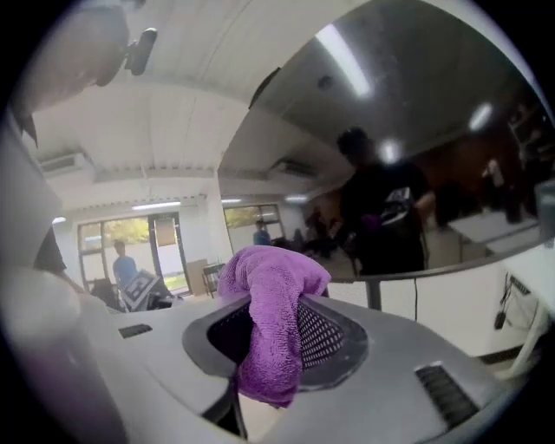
the point at column 285, row 240 depth (from camera):
38.7 cm
straight-line distance the point at column 312, row 142 to the point at column 236, row 182:
42.9 cm
the point at column 208, row 234 distance from viewpoint:
369.2 cm
more distant: the point at column 212, row 174 or the point at column 167, row 245:
the point at column 167, row 245
estimated depth of the point at column 270, row 223:
43.3 cm
